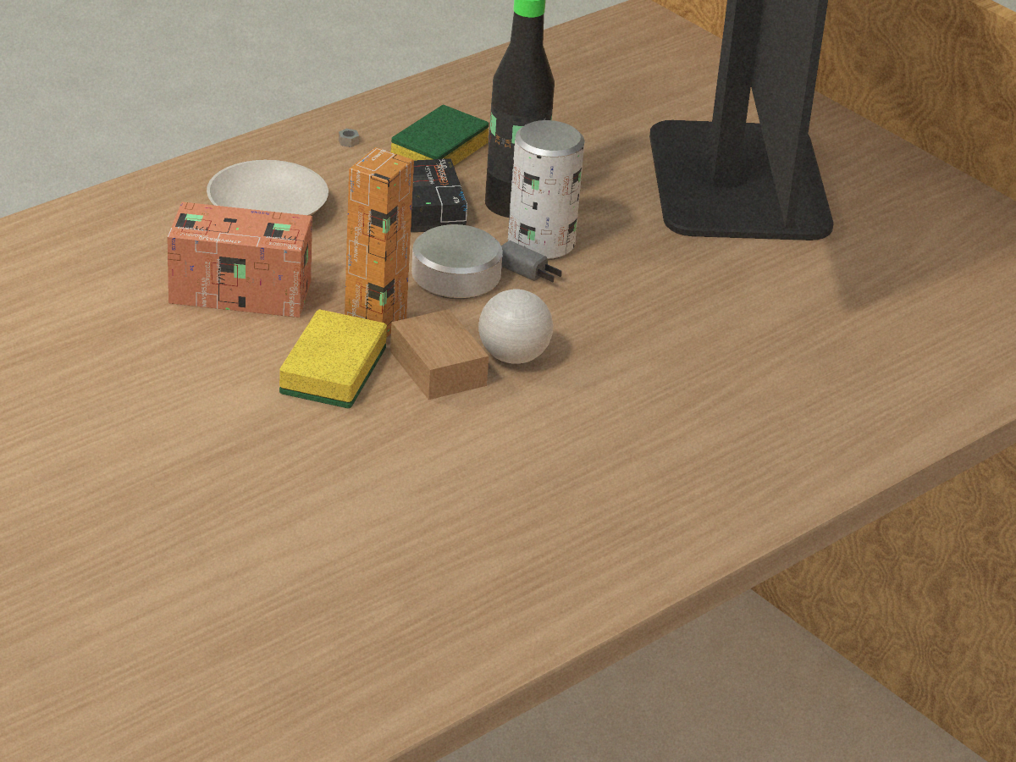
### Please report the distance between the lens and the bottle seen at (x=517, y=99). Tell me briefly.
2.40 m, roughly.

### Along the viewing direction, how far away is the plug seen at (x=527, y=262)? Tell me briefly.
About 2.38 m.

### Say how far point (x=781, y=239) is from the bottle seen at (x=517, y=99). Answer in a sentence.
It's about 0.30 m.

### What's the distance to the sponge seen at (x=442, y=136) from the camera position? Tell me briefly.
About 2.55 m.

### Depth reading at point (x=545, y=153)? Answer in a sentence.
It's roughly 2.35 m from the lens.

